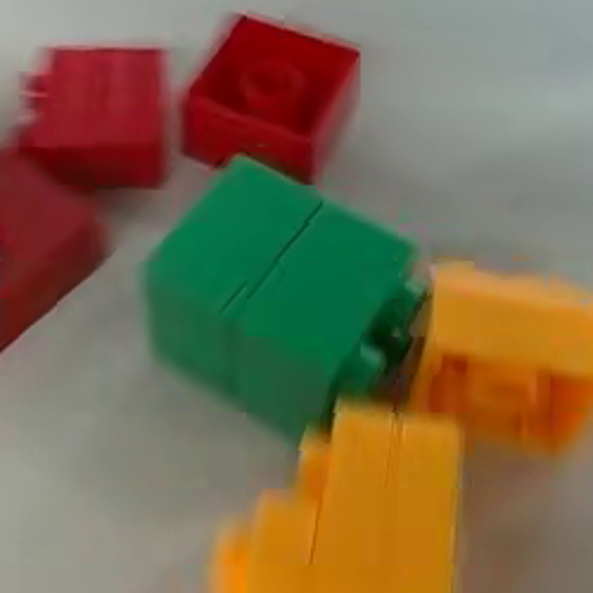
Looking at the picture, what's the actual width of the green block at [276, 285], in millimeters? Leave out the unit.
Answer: 25
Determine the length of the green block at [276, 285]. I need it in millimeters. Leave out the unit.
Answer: 42
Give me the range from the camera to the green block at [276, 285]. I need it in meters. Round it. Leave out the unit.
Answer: 0.16
